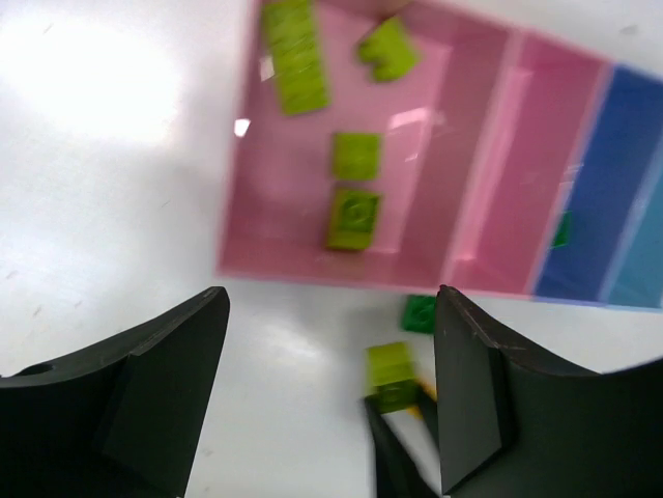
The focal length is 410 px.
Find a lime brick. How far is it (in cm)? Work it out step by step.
Pixel: (390, 367)
Opposite edges: (384, 344), (396, 410)
Size in the image = sqrt((396 - 384)**2 + (410 - 344)**2) = 67 px
Physical size ~ 4.6 cm
Depth = focal length * physical size / size in the image = 410 * 4.6 / 67 = 28.1 cm
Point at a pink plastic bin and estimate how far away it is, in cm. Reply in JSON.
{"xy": [493, 93], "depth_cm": 24.0}
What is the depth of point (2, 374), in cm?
27.7
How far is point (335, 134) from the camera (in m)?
0.290
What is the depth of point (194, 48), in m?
0.254
